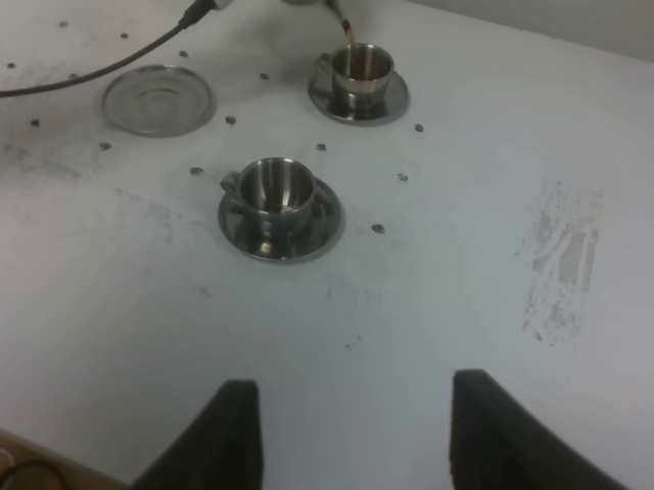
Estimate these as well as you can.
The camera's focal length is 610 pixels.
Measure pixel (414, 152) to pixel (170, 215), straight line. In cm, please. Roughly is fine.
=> 22 cm.
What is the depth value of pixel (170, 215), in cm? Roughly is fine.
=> 48 cm.
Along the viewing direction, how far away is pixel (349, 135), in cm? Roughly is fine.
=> 55 cm.
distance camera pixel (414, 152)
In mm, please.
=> 543 mm.
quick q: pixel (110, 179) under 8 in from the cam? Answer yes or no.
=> No.
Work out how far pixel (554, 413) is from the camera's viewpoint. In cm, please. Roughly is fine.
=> 39 cm.
